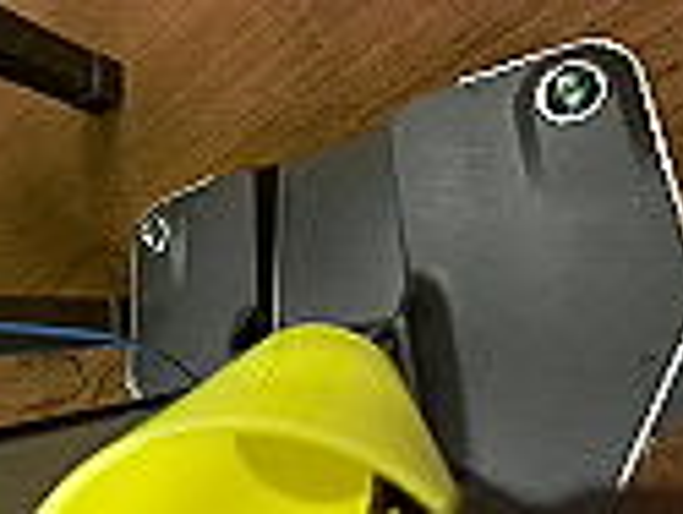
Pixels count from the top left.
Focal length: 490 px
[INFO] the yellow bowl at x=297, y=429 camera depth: 3.5 in.
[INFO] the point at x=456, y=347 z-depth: 17.5 in.
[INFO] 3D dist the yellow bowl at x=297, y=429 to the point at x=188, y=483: 2.4 in.
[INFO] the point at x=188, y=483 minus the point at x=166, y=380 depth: -20.0 in.
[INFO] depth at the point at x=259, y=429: 3.5 in.
